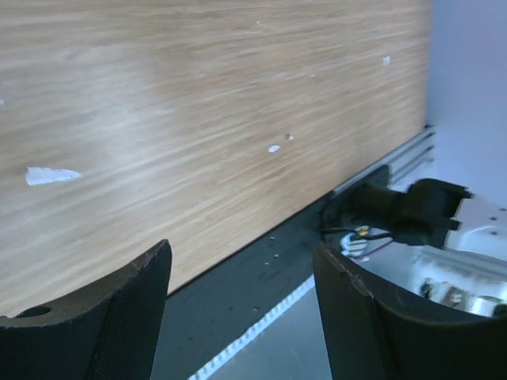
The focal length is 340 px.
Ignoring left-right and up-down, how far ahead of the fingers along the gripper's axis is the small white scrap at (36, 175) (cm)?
8.2 centimetres
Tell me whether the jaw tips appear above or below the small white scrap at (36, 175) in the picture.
below
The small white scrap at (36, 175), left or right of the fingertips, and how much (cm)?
left by 14.2 centimetres
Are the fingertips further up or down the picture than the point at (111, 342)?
up
